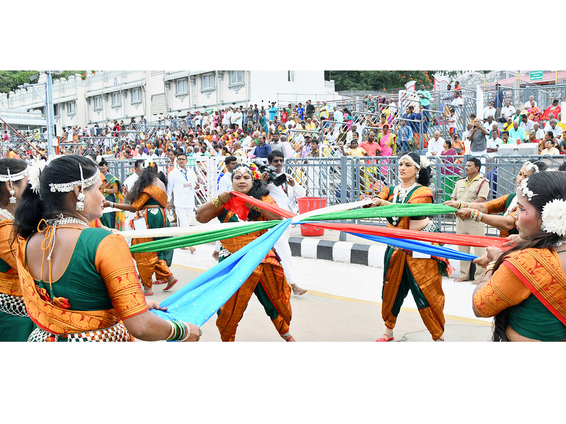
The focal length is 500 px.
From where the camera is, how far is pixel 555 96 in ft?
54.2

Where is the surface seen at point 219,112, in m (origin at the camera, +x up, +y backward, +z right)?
(5.00, -25.05, -3.19)

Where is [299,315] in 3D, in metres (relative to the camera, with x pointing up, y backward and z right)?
(-1.12, -5.35, 0.18)

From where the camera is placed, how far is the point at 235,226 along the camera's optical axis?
3.61 m

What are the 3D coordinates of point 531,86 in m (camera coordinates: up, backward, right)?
(4.59, -18.12, 9.09)

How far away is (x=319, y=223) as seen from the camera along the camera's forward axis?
3.90 meters

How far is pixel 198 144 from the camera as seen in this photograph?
775 inches

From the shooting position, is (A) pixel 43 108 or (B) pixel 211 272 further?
(A) pixel 43 108

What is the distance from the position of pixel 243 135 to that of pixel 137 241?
14377mm

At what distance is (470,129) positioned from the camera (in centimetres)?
1288

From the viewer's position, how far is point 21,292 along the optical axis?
281 centimetres

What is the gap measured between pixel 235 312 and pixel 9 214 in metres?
1.85

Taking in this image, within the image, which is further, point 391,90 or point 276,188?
point 391,90

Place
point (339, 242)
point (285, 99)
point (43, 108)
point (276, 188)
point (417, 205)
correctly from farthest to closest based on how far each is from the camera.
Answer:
point (43, 108) > point (285, 99) > point (339, 242) > point (276, 188) > point (417, 205)

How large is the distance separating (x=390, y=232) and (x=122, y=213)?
6292 mm

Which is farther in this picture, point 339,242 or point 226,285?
point 339,242

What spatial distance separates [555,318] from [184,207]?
8.01 metres

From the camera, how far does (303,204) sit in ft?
32.3

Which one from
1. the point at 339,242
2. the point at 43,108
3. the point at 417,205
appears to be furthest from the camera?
the point at 43,108

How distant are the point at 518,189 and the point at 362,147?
10.2 meters

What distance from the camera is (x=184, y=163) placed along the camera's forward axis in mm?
9895

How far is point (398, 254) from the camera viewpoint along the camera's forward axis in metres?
4.29

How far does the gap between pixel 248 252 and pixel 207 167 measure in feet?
30.9
